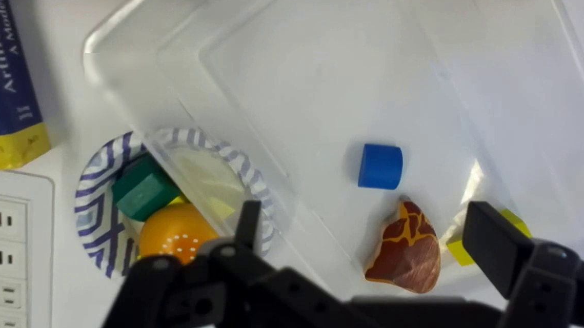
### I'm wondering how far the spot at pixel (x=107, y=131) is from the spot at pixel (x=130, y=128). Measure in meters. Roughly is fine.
The segment joining the spot at pixel (x=130, y=128) and the spot at pixel (x=107, y=131) has a length of 0.02 m.

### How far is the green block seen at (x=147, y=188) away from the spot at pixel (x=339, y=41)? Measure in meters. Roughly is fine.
Measured in 3D, the distance from the green block seen at (x=147, y=188) to the spot at pixel (x=339, y=41) is 0.18 m.

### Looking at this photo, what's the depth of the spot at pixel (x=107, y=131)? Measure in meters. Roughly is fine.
The distance from the camera to the spot at pixel (x=107, y=131) is 0.30 m.

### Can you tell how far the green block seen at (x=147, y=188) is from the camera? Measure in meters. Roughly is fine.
The distance from the camera to the green block seen at (x=147, y=188) is 0.27 m.

